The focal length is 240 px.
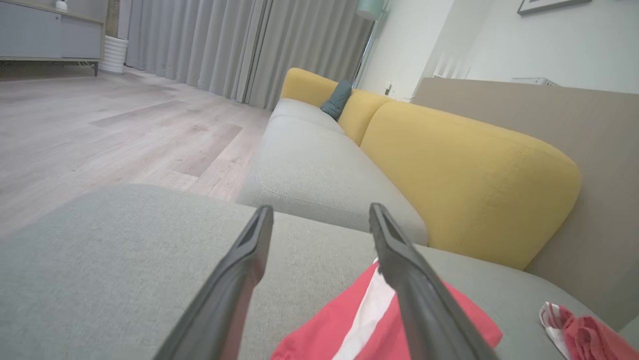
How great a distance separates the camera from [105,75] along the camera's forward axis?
241.5 cm

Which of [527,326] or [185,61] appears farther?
[185,61]

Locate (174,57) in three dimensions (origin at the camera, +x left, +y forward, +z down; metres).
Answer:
(1.932, 3.199, -1.791)

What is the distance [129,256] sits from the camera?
270mm

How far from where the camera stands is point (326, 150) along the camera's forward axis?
102.3 centimetres

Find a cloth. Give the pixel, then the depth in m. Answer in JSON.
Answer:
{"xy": [579, 330], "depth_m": 0.324}

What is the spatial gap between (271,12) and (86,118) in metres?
2.688

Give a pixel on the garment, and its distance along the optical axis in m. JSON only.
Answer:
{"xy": [364, 325], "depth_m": 0.231}

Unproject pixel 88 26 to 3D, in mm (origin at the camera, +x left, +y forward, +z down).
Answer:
(2000, 1981, -1424)

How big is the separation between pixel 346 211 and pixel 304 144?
0.437 meters

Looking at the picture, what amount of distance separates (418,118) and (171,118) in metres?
1.798

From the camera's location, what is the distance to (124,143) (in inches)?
49.96

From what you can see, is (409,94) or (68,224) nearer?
(68,224)

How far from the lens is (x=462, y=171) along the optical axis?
73.9 cm

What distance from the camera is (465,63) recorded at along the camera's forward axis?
1.737m

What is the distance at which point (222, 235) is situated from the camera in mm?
349

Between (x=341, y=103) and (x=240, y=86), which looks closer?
(x=341, y=103)

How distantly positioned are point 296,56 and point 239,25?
81.1cm

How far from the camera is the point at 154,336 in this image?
0.205m
